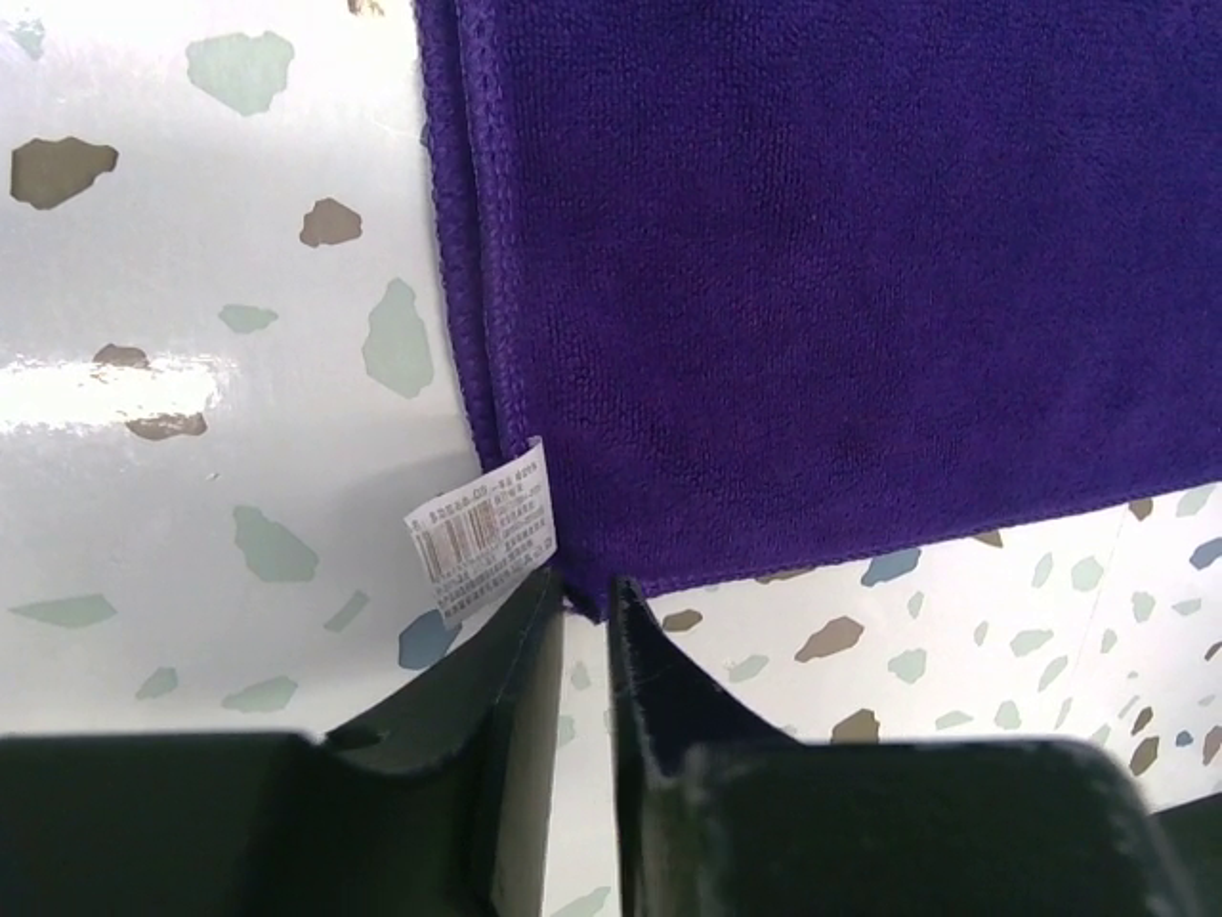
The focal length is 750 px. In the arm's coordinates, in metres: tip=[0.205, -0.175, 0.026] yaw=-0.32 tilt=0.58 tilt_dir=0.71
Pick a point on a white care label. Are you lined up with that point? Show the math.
White care label: at (485, 533)
Going straight down, the gripper lands at: (567, 561)
Gap right in the picture ≈ -0.018 m
Gap up in the picture ≈ 0.013 m
Picture right, in the arm's axes = (cos(yaw), sin(yaw)) = (cos(-0.32), sin(-0.32)) = (0.949, -0.315)
Picture up, in the arm's axes = (-sin(yaw), cos(yaw)) = (0.315, 0.949)
Move = gap right × picture right + gap up × picture up = -0.018 × (0.949, -0.315) + 0.013 × (0.315, 0.949) = (-0.013, 0.018) m
Goal = tip + move = (0.205, -0.175) + (-0.013, 0.018) = (0.192, -0.157) m
Distance to move = √((-0.013)² + 0.018²) = 0.022 m
Lined up (within 0.02 m)? 0.022 ≥ 0.02, so no
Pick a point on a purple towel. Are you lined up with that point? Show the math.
Purple towel: at (825, 281)
Going straight down, the gripper lands at: (567, 561)
Gap right in the picture ≈ 0.056 m
Gap up in the picture ≈ 0.057 m
Picture right, in the arm's axes = (cos(yaw), sin(yaw)) = (cos(-0.32), sin(-0.32)) = (0.949, -0.315)
Picture up, in the arm's axes = (-sin(yaw), cos(yaw)) = (0.315, 0.949)
Move = gap right × picture right + gap up × picture up = 0.056 × (0.949, -0.315) + 0.057 × (0.315, 0.949) = (0.071, 0.036) m
Goal = tip + move = (0.205, -0.175) + (0.071, 0.036) = (0.276, -0.139) m
Distance to move = √(0.071² + 0.036²) = 0.080 m
Lined up (within 0.02 m)? 0.080 ≥ 0.02, so no
